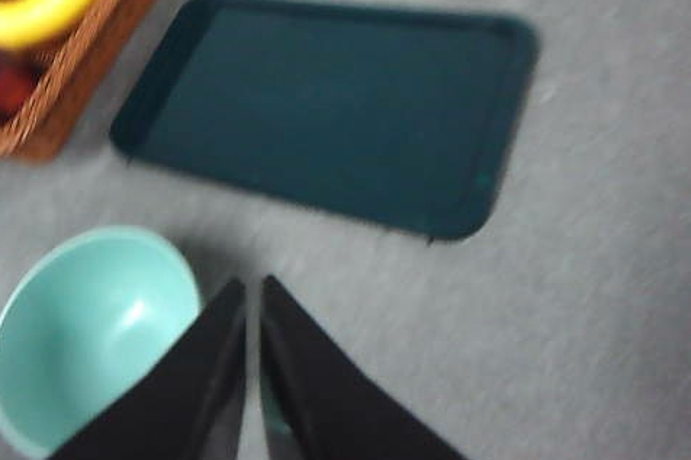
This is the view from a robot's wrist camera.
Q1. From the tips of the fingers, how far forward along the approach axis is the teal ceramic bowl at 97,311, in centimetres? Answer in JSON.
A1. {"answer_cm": 22.8}

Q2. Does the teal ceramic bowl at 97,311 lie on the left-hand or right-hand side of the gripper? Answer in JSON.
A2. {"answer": "left"}

